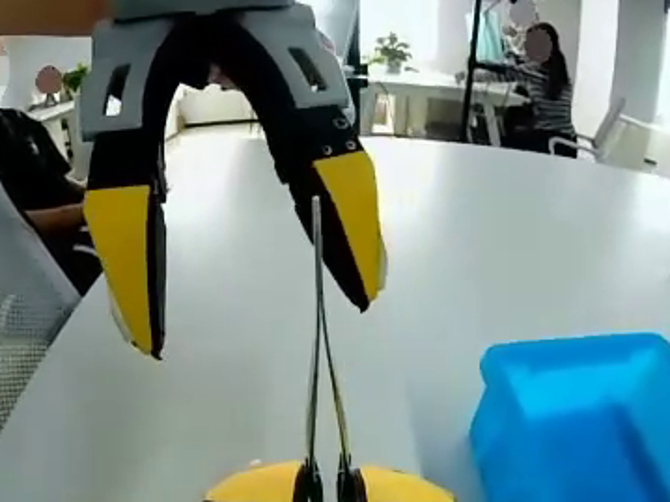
(1) Depth check: which is nearer the camera, the point at (641, 133) or the point at (254, 10)?
Solution: The point at (254, 10)
(2) Depth of the point at (418, 217) from the viewer in cm?
Solution: About 39.9 centimeters
(3) What's the camera's distance to the point at (32, 318) in cm?
Solution: About 22.7 centimeters
(4) Which is further into the scene, the point at (140, 41) or the point at (144, 370)?
Solution: The point at (144, 370)
(5) From where this photo was taken, how far away is the point at (336, 467) in cm?
Solution: About 15.9 centimeters
